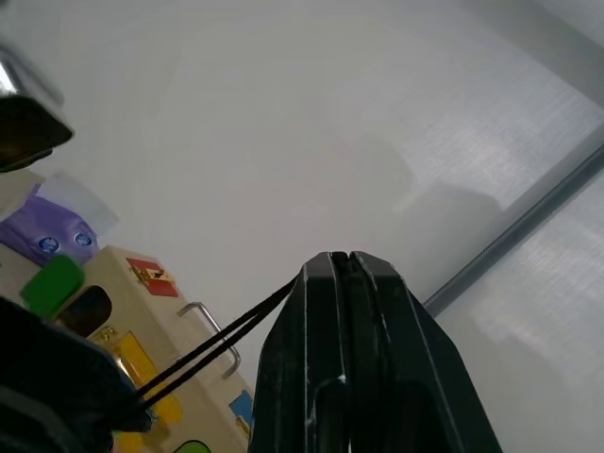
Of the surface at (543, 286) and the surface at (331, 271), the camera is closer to the surface at (331, 271).
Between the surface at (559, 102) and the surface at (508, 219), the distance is 182 mm.
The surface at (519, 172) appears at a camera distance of 521 mm.
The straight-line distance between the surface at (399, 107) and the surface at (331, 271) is 544 mm.
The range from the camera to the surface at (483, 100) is 544 mm.
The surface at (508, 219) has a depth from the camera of 517 mm.
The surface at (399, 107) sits 569 mm from the camera.
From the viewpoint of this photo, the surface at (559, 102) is 521 mm away.
